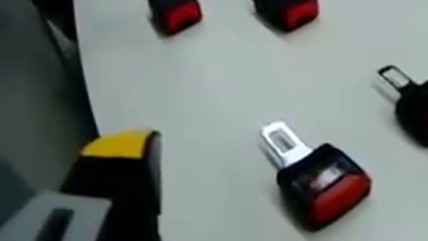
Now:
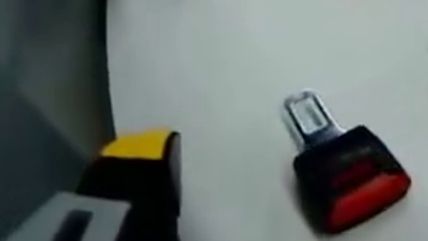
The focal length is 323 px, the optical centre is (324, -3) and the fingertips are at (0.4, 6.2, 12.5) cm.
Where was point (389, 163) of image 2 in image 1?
[353, 169]
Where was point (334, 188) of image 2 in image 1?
[313, 192]
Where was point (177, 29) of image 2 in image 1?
[154, 81]
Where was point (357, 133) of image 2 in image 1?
[323, 149]
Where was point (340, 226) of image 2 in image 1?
[321, 222]
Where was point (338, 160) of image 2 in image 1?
[313, 171]
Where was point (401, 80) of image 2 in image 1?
[349, 107]
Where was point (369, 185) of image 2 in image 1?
[340, 187]
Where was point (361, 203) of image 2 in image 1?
[336, 202]
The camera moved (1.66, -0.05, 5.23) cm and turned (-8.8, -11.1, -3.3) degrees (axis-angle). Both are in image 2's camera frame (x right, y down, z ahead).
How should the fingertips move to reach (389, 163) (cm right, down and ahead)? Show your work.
Same point in image 1: (353, 169)
Lens distortion: significant, but it mostly cancels in the depth
With the camera's turn undone = (353, 169) rotated by (8.8, 11.1, 3.3) degrees = (405, 117)
Disparity in y = 117 - 163 = -46 px
Pixels from centre = 117 - (-3) = 120 px
Depth = (focal length * move down - pixels from centre * move ahead) / disparity = (323 * (-0.05) - 120 * 5.23) / (-46) = (-16.15 - 627.6) / (-46) = -643.75 / (-46) = 14.0 cm
Right of the camera: about 3.2 cm
Down from the camera: about 8.1 cm
Offset = (right, down, depth) - fingertips = (3.2, 8.1, 14.0) - (0.4, 6.2, 12.5) = (2.8, 1.9, 1.5) cm
Between the fingers? no
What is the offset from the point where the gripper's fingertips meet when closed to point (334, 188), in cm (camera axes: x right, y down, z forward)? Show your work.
Same point in image 1: (313, 192)
Lens distortion: too large to triangulate
Depth: about 13.4 cm
Right of the camera: about 0.5 cm
Down from the camera: about 9.0 cm
Offset = (right, down, depth) - fingertips = (0.5, 9.0, 13.4) - (0.4, 6.2, 12.5) = (0.1, 2.8, 0.9) cm
Between the fingers? no
